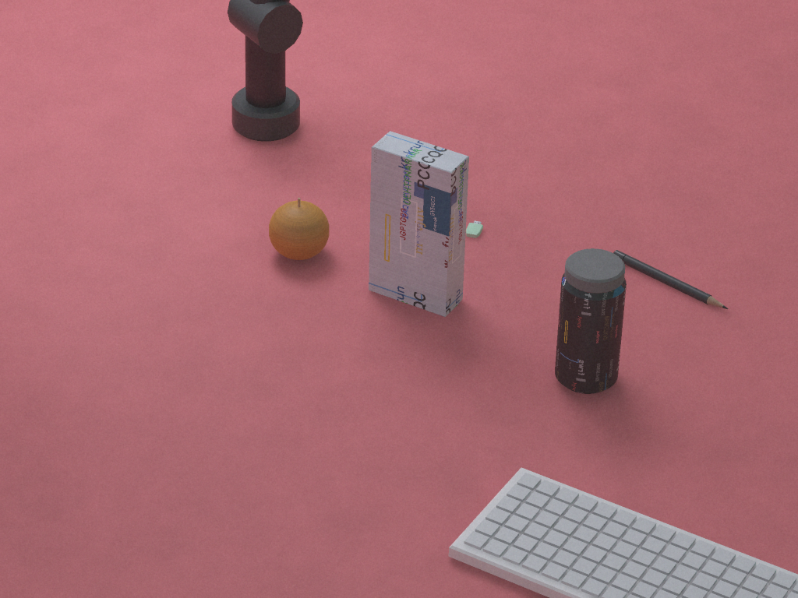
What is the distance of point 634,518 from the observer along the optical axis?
218.0 centimetres

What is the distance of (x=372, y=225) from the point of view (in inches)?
95.98

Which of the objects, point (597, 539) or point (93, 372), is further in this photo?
point (93, 372)

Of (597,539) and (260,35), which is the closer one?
(597,539)

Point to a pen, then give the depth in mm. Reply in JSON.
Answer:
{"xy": [669, 279], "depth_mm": 2498}

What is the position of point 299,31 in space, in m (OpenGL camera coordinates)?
(-0.106, 0.286, -2.659)

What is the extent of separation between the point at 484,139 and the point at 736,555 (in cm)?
72.8

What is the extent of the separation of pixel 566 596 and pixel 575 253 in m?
0.36

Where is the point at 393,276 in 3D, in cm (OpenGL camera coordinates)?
(-0.5, 2.3, -245.7)

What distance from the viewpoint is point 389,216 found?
2.42m

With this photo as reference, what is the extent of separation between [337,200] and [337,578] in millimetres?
595

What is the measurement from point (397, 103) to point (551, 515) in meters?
0.74

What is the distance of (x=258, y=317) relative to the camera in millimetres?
2443

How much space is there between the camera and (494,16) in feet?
9.70

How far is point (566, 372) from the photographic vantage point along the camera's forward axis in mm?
2343

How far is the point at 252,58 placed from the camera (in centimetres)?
267.1

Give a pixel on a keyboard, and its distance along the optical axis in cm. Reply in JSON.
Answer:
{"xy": [604, 550], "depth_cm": 214.8}

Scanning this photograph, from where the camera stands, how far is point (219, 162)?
8.778 feet

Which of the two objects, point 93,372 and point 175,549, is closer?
point 175,549
